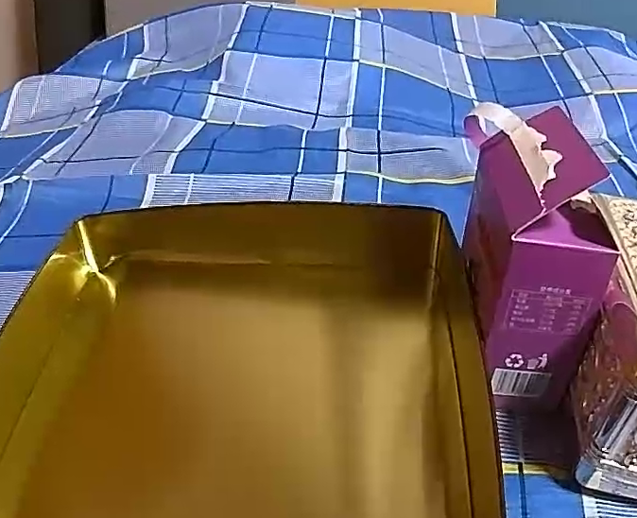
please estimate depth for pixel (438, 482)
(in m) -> about 0.292 m
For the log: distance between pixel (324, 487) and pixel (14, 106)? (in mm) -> about 782 mm
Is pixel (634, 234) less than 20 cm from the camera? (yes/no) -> no
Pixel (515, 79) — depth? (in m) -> about 0.850 m
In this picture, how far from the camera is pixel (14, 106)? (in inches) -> about 31.4 in
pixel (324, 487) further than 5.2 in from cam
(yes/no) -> yes
